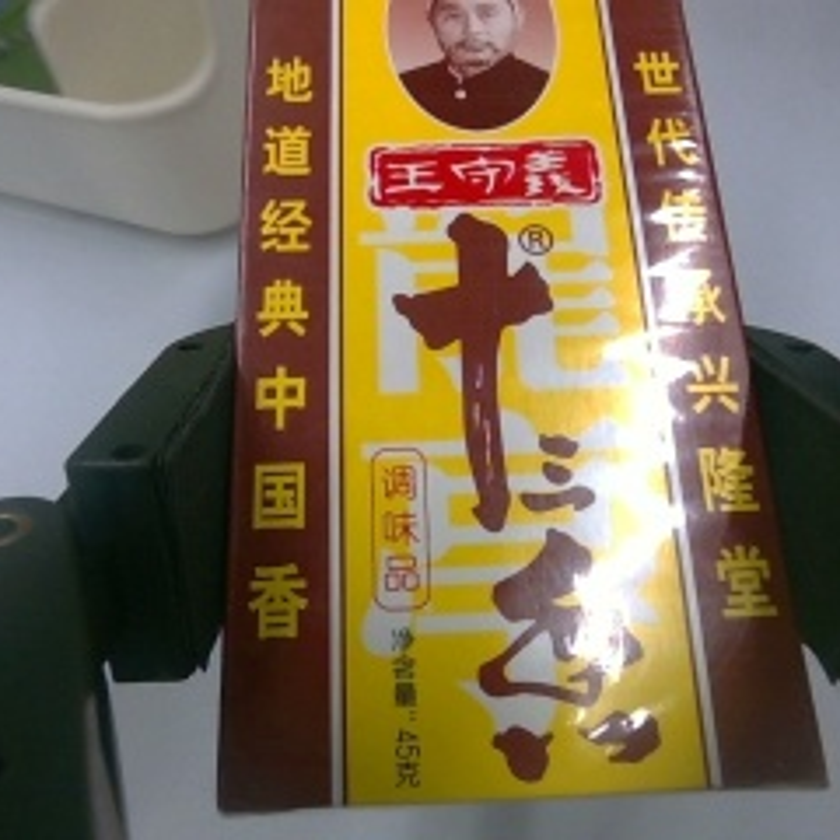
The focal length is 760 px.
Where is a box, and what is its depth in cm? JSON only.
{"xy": [512, 638], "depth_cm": 7.0}
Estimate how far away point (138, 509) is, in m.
0.061
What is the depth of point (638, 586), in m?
0.071
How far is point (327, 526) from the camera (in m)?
0.072
